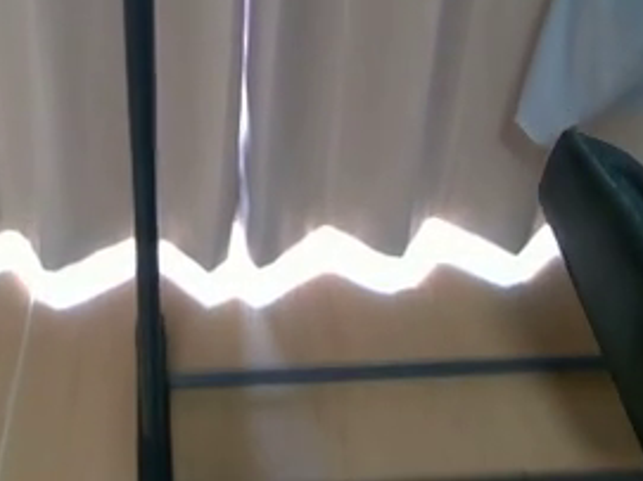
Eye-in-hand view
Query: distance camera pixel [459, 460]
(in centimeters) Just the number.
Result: 93.1
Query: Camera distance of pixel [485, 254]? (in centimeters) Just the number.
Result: 115.8
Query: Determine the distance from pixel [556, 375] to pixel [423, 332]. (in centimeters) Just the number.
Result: 17.0
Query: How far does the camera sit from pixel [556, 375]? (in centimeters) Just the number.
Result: 104.1
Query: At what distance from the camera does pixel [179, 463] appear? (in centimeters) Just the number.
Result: 87.7
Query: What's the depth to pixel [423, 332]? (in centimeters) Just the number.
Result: 107.1
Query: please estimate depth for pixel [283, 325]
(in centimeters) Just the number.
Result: 105.5
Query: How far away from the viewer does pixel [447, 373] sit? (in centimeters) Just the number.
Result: 102.0
